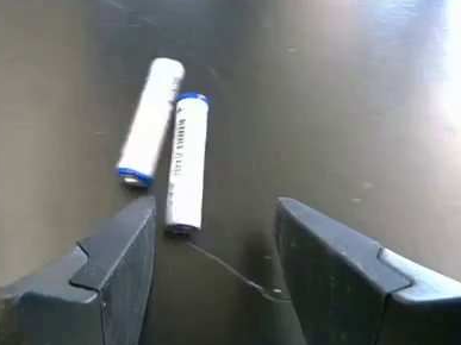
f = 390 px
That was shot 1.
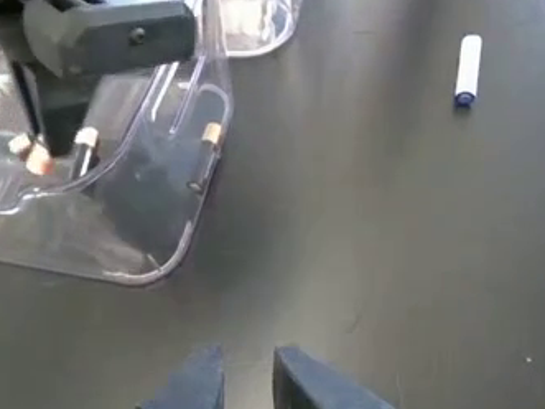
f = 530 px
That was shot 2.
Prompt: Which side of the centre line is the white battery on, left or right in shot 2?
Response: right

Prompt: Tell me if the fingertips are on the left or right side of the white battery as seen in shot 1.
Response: right

